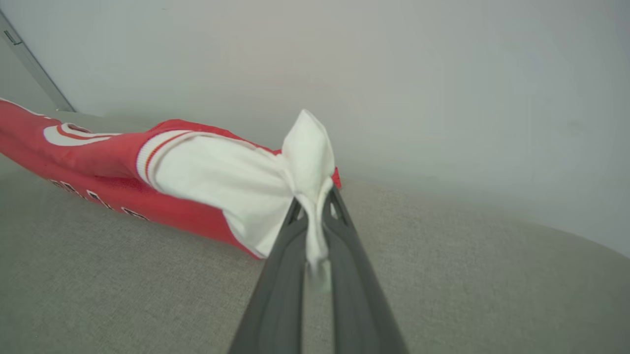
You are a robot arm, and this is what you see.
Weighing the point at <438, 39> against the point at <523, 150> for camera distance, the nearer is the point at <438, 39>.
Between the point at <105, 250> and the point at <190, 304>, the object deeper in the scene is the point at <105, 250>.
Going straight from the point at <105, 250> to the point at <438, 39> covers 458 mm.
